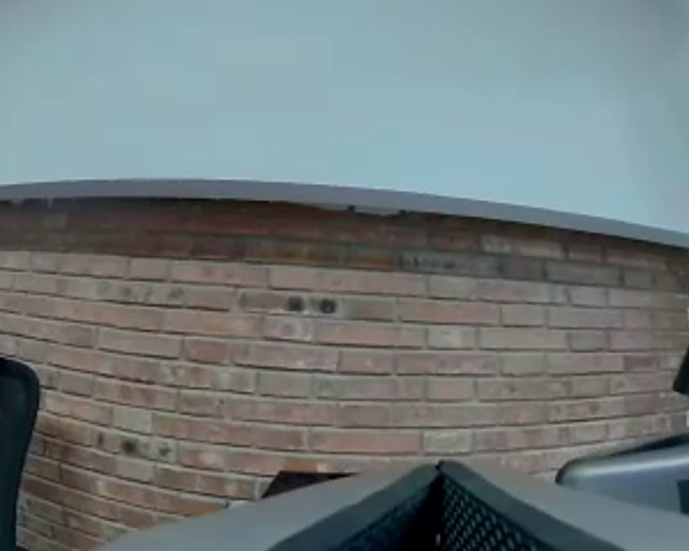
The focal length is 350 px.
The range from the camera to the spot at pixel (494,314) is 72.1 cm.
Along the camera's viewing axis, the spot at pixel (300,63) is 74.7 cm out.
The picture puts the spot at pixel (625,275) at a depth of 71.1 cm.
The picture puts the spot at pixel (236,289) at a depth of 78.0 cm.
